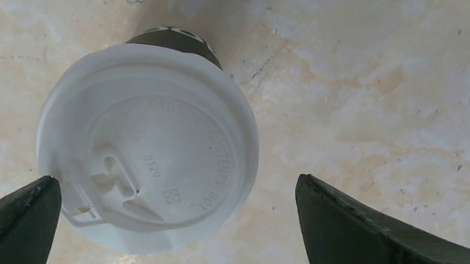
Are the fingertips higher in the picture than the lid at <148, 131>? No
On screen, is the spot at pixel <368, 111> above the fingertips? Yes
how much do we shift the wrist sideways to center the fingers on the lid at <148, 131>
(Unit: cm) Left: 1.0 cm
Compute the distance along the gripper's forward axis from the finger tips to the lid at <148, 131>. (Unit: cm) 1.0 cm
